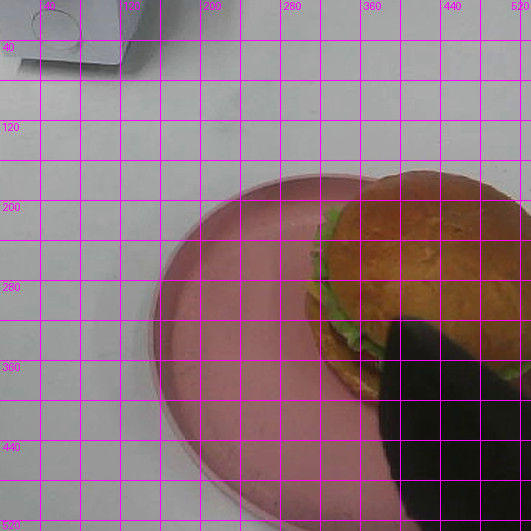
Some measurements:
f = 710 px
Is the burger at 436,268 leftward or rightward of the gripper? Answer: right
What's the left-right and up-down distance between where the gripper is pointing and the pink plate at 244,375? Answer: right 3.5 centimeters, down 16.1 centimeters
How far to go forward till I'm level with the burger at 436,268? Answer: 16.9 centimeters
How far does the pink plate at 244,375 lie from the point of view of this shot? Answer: 37.7 centimeters
